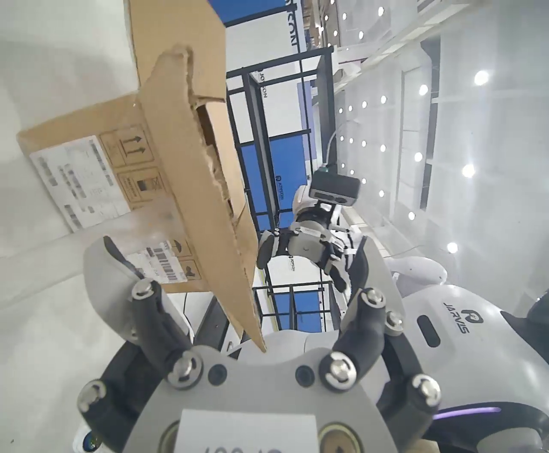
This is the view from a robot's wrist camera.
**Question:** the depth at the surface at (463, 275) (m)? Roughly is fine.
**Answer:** It's 4.08 metres away.

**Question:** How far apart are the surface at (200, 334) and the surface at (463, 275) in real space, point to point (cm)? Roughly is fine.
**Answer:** Just about 534 centimetres.

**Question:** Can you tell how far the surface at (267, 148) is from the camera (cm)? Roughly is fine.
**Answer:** The surface at (267, 148) sits about 126 centimetres away.

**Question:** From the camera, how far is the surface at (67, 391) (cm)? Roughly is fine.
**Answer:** It's roughly 21 centimetres from the lens.

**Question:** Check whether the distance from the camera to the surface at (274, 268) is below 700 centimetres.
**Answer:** Yes.

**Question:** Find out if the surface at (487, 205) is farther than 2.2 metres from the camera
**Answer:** Yes.

